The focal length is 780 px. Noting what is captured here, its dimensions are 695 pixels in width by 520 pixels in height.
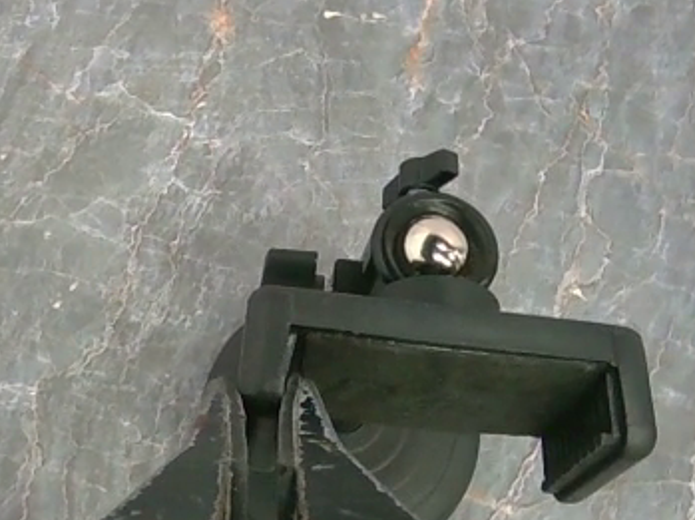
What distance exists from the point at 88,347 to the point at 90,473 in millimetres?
53

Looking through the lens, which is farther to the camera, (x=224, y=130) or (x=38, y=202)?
(x=224, y=130)

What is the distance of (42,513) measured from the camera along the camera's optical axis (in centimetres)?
29.3

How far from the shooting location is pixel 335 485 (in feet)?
0.30

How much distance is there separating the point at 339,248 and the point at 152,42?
145 millimetres

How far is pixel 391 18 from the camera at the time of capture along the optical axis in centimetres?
41.2

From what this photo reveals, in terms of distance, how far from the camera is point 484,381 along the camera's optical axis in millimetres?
147

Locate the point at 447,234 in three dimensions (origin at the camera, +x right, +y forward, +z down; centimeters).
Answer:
(2.0, 16.6, -0.5)

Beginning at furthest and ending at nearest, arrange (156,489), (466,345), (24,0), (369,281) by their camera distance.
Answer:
(24,0) → (369,281) → (466,345) → (156,489)

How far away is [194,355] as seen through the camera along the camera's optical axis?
0.33m

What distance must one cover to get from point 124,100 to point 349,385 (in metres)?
0.27

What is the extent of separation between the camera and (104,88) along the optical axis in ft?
1.24

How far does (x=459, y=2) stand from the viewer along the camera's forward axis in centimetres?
42.1

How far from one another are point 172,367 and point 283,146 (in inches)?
4.70

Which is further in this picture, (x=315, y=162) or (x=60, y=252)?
(x=315, y=162)

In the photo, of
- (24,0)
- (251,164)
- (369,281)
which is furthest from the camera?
(24,0)

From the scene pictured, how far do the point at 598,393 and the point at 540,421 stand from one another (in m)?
0.02

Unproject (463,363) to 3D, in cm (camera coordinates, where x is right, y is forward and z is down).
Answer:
(2.1, 14.2, 1.9)

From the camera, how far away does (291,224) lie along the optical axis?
35.7 centimetres

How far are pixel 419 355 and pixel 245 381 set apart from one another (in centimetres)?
3.2

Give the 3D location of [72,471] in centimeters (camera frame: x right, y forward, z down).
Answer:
(-11.0, 30.1, 8.5)

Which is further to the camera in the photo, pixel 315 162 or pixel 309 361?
pixel 315 162

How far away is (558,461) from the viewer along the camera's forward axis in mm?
157
